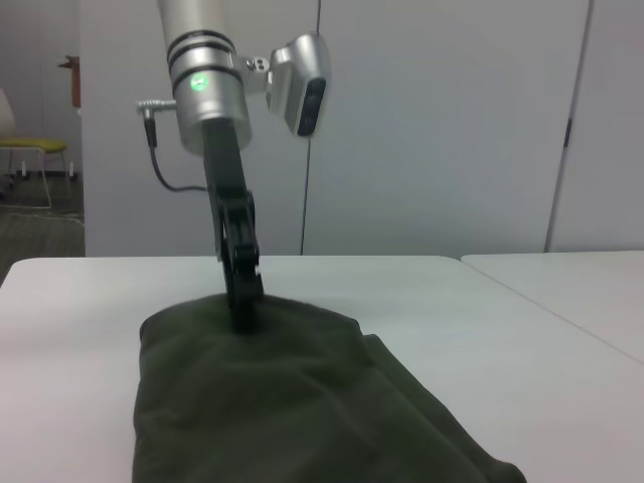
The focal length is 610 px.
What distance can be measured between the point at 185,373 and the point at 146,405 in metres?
0.032

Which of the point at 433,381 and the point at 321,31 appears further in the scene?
the point at 321,31

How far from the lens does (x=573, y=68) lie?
0.913 meters

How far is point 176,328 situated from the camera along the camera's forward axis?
462 millimetres

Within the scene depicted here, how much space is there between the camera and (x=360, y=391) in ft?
1.343

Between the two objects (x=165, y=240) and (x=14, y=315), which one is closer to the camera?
(x=14, y=315)

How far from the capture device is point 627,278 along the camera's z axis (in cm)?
87.1

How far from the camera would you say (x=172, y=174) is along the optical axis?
1.016 m

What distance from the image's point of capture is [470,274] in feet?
2.738

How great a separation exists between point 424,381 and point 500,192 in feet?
1.782

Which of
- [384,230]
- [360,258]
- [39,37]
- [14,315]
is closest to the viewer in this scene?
[14,315]

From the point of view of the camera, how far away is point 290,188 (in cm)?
100.5

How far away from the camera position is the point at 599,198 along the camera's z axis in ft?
3.241

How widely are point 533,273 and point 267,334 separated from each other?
0.526 metres

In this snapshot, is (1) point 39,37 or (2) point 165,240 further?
(1) point 39,37

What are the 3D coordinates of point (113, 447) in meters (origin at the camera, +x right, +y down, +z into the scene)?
(-0.133, 0.127, 0.383)

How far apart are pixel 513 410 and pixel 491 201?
552mm

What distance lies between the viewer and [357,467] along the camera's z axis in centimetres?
33.1

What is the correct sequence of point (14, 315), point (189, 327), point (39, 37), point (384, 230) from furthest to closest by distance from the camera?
point (39, 37) > point (384, 230) > point (14, 315) > point (189, 327)

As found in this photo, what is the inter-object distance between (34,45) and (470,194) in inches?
166.28

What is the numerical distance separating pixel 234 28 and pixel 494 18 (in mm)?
390

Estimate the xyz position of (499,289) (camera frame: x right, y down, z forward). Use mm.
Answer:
(219, 58, 778)

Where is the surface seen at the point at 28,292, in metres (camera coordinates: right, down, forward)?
(-0.304, 0.049, 0.626)
